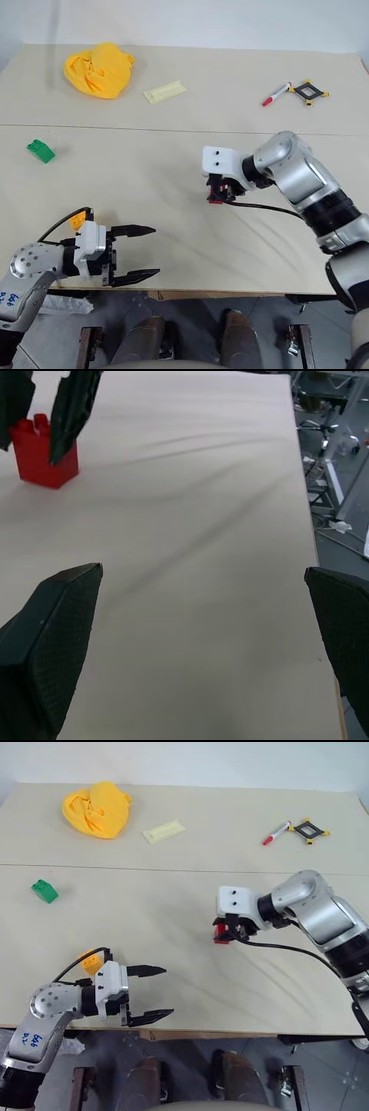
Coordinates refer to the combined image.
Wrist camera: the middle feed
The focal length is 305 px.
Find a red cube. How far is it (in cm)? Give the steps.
Position in the image: (42, 448)
Opposite edges: (38, 414), (54, 489)
Size in pixels = sqrt((54 - 38)**2 + (489 - 414)**2) = 77 px
True size ~ 5.1 cm
Depth = focal length * true size / size in pixels = 305 * 5.1 / 77 = 20.2 cm
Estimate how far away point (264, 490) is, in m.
0.243
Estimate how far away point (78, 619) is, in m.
0.078
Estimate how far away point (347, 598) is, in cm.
7.8
